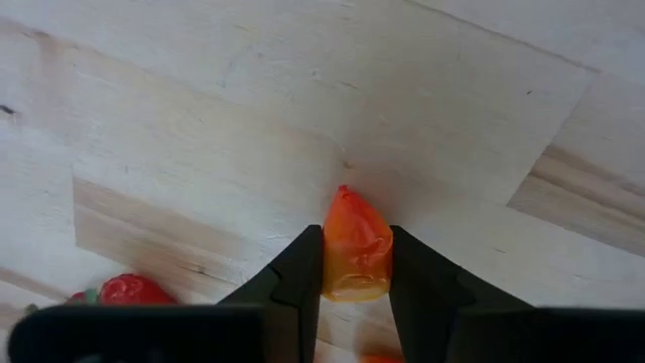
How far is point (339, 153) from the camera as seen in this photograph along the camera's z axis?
10.6cm

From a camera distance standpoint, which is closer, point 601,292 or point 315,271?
point 315,271

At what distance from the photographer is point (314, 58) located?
0.095 metres

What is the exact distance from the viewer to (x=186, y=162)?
118mm

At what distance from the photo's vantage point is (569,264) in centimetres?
10.9

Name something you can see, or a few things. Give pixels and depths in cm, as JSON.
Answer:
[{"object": "desk", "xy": [203, 121], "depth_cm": 10.9}, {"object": "strawberry", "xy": [126, 290], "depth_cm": 13.4}]

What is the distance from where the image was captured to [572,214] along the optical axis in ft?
0.332

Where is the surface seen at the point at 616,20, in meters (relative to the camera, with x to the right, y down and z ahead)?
(0.071, -0.039, 0.079)

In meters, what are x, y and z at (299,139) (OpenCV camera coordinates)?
(-0.007, -0.014, 0.106)

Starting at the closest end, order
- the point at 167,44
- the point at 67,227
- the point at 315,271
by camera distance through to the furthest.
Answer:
the point at 315,271
the point at 167,44
the point at 67,227

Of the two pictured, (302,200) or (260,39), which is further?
(302,200)

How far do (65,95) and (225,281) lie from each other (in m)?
0.092

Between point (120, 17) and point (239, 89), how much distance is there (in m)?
0.041

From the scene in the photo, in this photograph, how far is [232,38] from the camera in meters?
0.096

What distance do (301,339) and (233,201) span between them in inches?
2.72

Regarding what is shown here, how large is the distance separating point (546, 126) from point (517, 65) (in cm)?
2.0

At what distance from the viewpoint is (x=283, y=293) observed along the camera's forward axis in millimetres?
62

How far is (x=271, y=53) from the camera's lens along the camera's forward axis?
0.096 m
